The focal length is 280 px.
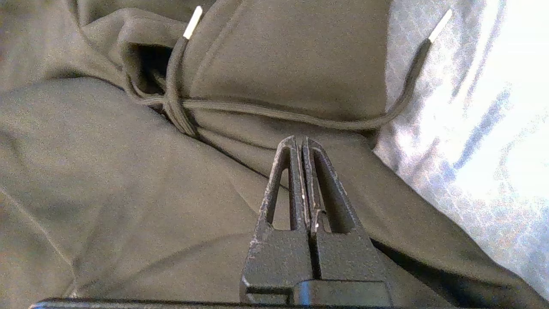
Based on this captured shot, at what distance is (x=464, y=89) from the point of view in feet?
0.53

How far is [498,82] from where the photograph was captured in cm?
15.5

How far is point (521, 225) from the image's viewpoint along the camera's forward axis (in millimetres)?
145

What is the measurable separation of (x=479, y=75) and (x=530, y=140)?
0.04 m

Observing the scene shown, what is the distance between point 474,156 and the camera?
156mm

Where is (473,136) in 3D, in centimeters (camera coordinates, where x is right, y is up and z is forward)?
(11.3, 1.1, 15.7)

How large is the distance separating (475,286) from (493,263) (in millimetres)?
14

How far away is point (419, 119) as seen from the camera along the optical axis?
0.17 meters

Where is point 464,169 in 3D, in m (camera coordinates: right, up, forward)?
(0.108, -0.008, 0.157)

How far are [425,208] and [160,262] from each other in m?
0.18

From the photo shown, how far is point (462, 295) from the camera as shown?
0.450 feet

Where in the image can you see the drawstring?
(173,75)

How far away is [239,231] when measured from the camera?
18.5 cm

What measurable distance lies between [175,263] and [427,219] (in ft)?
0.55

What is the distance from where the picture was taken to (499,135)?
153mm
